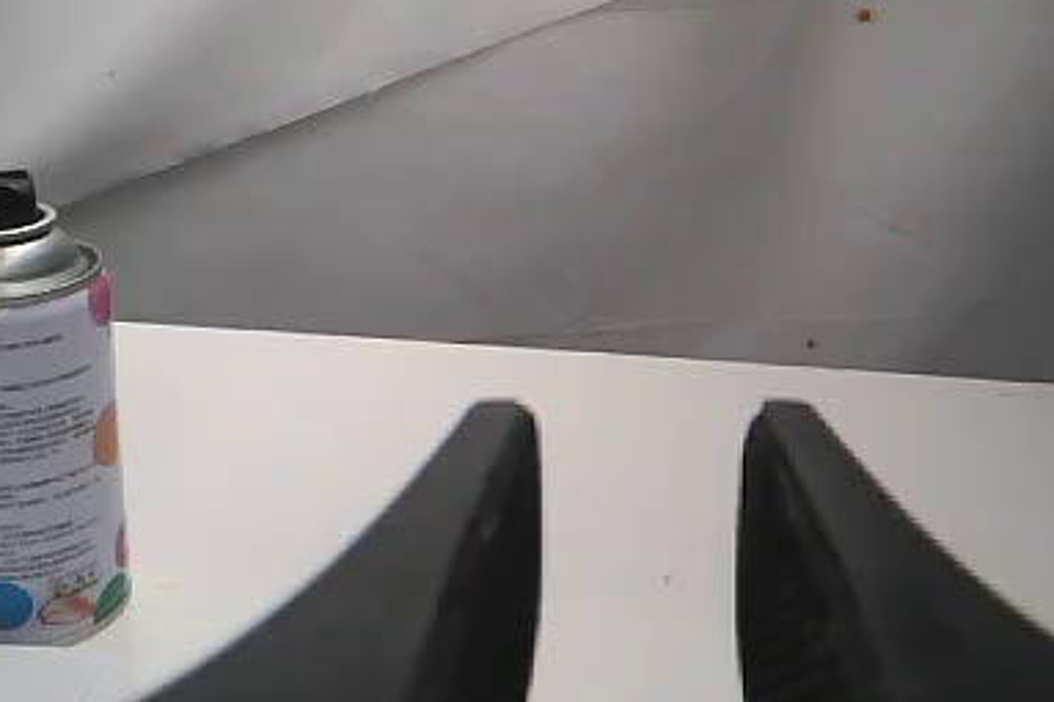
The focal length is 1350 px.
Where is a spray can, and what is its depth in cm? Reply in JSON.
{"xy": [23, 425], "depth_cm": 44.4}
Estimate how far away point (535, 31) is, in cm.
94.3
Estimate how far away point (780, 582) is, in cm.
9.8
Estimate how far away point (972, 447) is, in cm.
63.2
